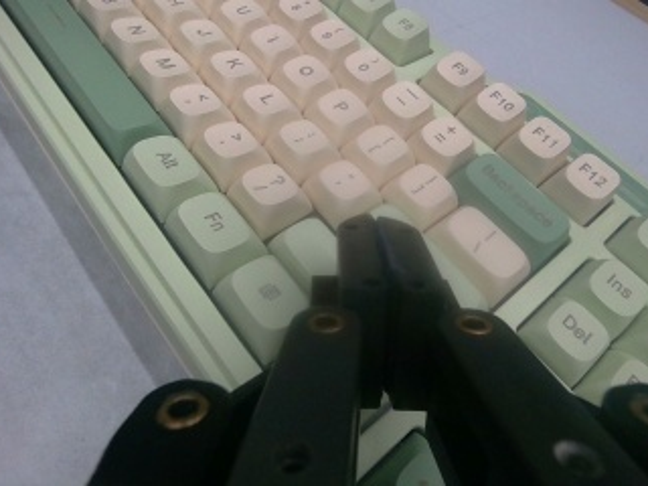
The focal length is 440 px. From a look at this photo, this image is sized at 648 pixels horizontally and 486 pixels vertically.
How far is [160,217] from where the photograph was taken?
0.117 metres

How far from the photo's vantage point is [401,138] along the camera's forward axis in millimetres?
135

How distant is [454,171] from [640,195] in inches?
2.65

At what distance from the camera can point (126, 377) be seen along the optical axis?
0.375ft

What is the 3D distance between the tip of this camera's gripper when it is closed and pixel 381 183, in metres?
0.030

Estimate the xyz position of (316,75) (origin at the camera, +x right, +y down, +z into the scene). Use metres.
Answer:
(-0.002, -0.055, 0.145)

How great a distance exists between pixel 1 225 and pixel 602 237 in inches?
7.09

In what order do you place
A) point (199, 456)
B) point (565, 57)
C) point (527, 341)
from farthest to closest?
1. point (565, 57)
2. point (527, 341)
3. point (199, 456)

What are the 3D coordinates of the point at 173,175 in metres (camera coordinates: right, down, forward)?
(-0.039, -0.018, 0.116)

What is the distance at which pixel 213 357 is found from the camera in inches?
3.98

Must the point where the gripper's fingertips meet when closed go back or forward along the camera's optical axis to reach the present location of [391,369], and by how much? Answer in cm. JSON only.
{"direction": "back", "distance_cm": 3.5}

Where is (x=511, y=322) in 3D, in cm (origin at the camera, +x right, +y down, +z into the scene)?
(4.9, 2.1, 11.4)

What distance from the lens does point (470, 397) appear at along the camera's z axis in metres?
0.059

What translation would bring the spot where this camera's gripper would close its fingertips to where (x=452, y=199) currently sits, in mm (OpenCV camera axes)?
(25, -19, 15)

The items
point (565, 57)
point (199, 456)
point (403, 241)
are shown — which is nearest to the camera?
point (199, 456)

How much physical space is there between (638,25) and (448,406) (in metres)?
0.349

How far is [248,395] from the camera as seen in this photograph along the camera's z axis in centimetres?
6.4

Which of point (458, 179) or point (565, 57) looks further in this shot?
point (565, 57)

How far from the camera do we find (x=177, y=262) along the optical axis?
11.1cm

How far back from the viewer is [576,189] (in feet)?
0.431

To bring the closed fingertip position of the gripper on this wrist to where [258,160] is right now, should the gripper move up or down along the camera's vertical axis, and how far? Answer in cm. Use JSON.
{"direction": "up", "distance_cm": 3.0}

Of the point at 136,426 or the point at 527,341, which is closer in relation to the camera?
the point at 136,426

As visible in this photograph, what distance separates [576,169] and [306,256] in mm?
91

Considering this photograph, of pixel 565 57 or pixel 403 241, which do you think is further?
pixel 565 57

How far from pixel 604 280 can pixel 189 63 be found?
5.58 inches

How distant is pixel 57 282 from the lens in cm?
12.4
